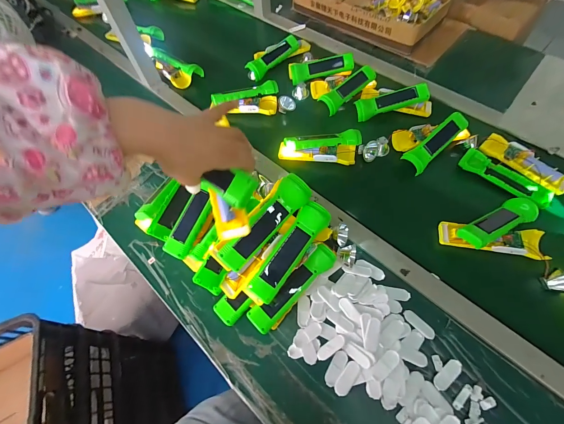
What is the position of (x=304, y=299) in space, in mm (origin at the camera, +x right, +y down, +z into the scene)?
(37, 144, 439)

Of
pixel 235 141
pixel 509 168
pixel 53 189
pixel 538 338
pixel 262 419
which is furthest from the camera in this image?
pixel 509 168

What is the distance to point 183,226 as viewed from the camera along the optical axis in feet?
1.452

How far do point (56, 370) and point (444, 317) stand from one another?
74.8cm

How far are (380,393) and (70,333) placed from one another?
65.9cm

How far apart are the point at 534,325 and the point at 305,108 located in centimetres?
63.6

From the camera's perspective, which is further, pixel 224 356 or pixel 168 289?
pixel 168 289

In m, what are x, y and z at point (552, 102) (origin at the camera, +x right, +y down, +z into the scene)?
(0.659, -0.267, 0.648)

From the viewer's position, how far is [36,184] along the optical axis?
0.620 ft

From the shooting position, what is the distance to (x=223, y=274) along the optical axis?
0.429 metres

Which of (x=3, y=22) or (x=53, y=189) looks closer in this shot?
(x=53, y=189)

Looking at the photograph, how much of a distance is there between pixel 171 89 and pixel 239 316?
619 millimetres

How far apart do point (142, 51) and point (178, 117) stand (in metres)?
0.557

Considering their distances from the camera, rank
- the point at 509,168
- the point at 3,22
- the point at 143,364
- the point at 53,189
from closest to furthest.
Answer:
1. the point at 53,189
2. the point at 509,168
3. the point at 3,22
4. the point at 143,364

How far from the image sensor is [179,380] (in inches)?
37.51

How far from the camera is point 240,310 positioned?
0.417 meters

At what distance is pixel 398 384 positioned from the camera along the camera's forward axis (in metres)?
0.372

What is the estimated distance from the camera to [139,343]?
86.0 centimetres

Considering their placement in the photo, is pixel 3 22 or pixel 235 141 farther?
pixel 3 22

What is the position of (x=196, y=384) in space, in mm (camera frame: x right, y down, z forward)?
(-306, 620, 954)

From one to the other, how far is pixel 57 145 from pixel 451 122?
2.141 ft

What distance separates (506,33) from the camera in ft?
2.490

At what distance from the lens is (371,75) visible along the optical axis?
0.649m
